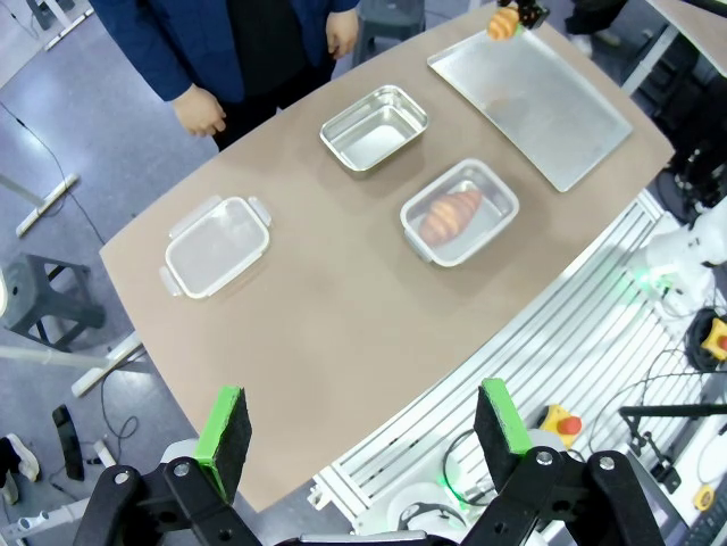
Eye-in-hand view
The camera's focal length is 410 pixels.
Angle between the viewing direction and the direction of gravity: 15°
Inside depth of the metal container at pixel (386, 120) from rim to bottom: 2.1 in
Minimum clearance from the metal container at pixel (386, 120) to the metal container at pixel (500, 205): 4.2 in
